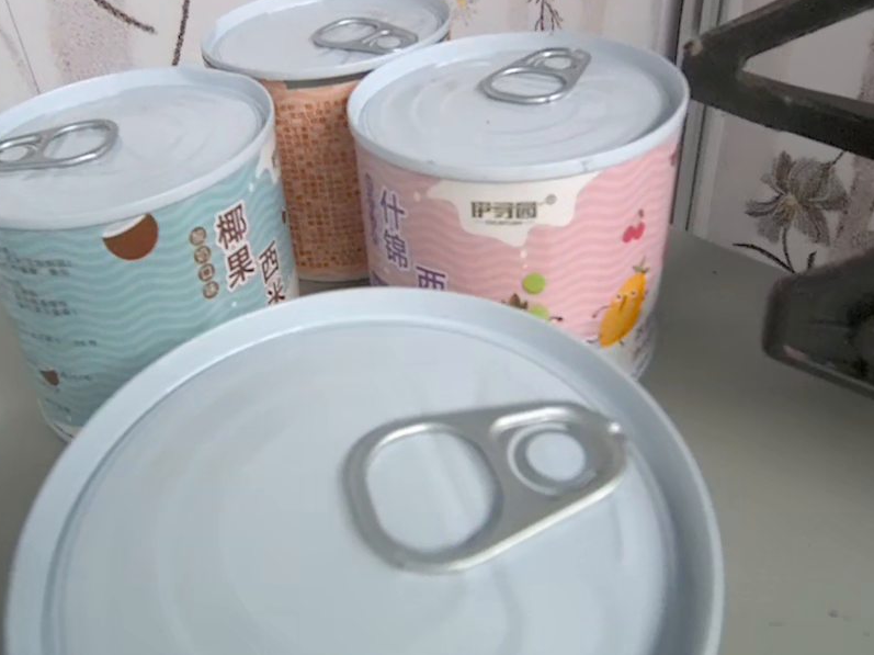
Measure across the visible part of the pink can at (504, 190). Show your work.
Real size: about 6.5 cm
Edges: (359, 170), (669, 213)
Size in pixels = sqrt((669 - 359)^2 + (213 - 170)^2) = 313 px
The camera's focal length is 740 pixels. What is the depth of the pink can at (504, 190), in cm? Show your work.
Depth = focal length * real size / size in pixels = 740 * 6.5 / 313 = 15.4 cm
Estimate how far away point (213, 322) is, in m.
0.163
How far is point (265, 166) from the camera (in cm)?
16.5
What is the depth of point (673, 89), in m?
0.160
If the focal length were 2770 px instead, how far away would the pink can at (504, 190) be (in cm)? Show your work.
Depth = focal length * real size / size in pixels = 2770 * 6.5 / 313 = 57.5 cm
